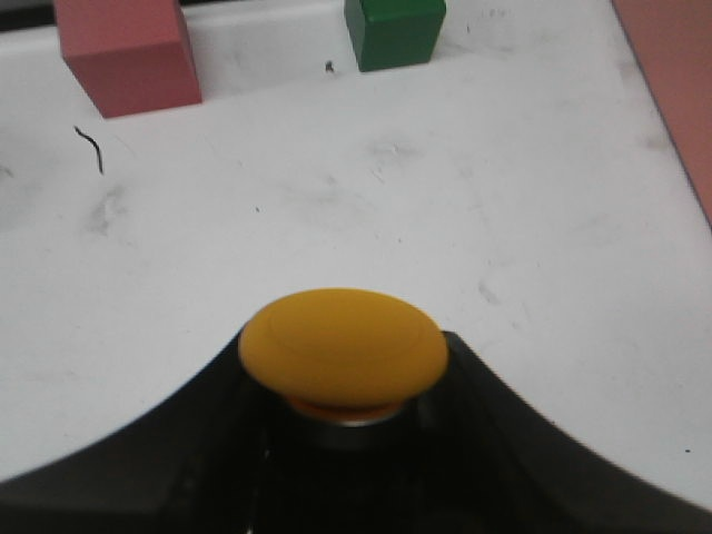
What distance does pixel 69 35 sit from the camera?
27.9cm

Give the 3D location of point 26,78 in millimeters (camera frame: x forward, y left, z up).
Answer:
(337, 202, 100)

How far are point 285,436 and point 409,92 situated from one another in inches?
11.67

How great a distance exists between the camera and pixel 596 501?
2.47 inches

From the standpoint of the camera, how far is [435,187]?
340mm

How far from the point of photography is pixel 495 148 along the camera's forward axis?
35.2cm

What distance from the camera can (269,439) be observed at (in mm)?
101

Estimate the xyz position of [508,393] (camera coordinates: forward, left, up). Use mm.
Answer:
(92, -26, -25)

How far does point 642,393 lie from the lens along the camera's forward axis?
309 mm

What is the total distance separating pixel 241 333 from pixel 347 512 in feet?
0.126

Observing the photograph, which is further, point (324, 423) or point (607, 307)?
point (607, 307)

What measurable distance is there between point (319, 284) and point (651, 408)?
0.649 ft

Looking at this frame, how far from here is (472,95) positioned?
0.363 m

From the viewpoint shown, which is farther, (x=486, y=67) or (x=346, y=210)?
(x=486, y=67)

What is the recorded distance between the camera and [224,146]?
13.19 inches

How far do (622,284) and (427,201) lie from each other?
0.413 feet

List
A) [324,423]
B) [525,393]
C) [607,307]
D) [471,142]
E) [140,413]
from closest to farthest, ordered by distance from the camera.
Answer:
[324,423] → [140,413] → [525,393] → [607,307] → [471,142]

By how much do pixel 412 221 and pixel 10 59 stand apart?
26.7cm

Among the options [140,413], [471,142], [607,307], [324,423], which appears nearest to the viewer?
[324,423]

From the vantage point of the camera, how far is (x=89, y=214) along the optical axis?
1.032 feet

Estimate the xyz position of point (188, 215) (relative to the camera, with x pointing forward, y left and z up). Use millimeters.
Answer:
(320, 98, 16)

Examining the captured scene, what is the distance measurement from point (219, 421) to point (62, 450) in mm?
244

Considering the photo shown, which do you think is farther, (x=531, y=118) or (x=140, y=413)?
(x=531, y=118)
